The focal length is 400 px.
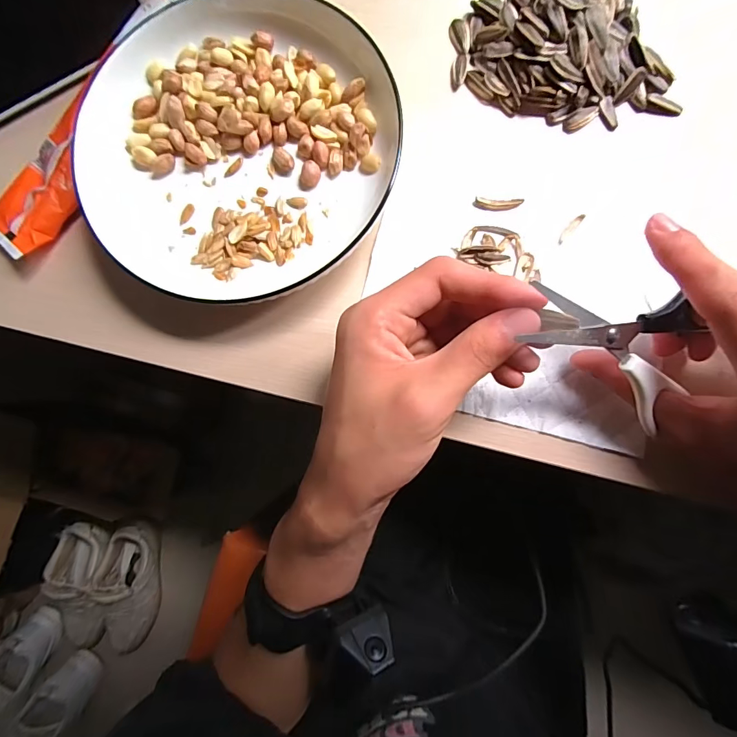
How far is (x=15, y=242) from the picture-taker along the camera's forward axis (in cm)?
23.6

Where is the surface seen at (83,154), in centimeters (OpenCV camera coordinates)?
(-16.4, -12.4, 21.9)

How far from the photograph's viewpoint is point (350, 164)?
231mm

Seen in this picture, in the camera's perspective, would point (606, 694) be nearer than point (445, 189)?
No

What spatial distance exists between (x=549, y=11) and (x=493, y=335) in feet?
0.643

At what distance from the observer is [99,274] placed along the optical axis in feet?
0.816

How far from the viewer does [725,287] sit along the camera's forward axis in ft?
0.513

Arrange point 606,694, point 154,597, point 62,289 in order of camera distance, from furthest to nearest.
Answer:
point 154,597
point 606,694
point 62,289

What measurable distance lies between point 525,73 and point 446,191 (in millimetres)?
80

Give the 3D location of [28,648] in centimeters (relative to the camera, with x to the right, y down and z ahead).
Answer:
(-73.2, 59.6, 87.7)

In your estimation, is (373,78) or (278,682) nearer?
(373,78)

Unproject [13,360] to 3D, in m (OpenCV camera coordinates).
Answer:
(-0.682, -0.017, 0.749)

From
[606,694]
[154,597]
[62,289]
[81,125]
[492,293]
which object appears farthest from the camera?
[154,597]

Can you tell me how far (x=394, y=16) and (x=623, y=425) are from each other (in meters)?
0.284

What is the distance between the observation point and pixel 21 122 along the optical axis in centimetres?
25.8

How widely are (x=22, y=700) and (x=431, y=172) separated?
50.72 inches

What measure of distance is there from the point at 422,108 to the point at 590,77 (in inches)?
3.71

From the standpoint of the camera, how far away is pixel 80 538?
918 mm

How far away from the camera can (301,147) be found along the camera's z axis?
9.06 inches

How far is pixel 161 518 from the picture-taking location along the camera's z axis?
0.823m

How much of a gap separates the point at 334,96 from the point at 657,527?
739 mm

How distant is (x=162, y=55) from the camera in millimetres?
231

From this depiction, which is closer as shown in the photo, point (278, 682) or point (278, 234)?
point (278, 234)
